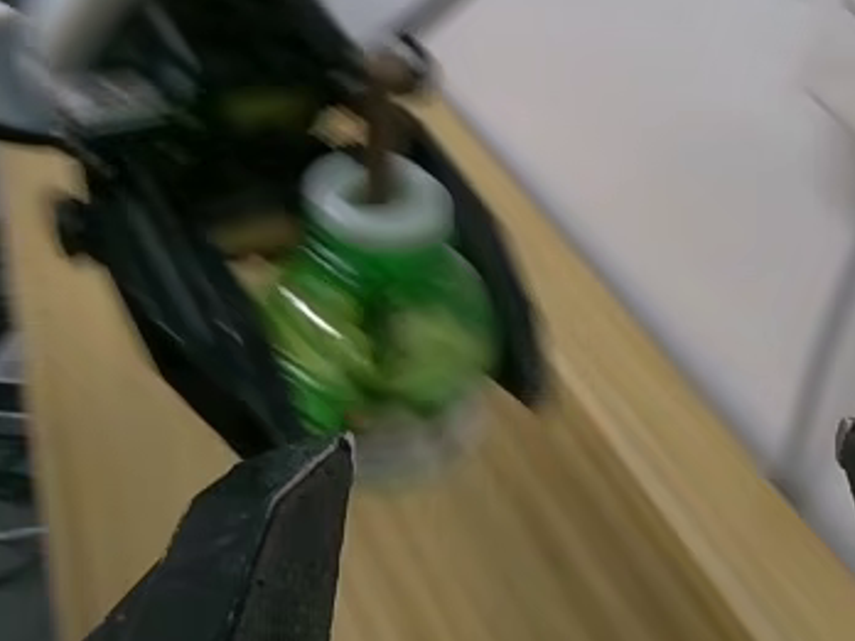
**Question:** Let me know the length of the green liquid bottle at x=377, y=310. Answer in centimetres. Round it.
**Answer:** 6 cm

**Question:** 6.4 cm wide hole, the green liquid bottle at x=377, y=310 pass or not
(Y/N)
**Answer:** Y

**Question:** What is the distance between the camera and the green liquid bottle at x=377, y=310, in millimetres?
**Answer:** 162 mm

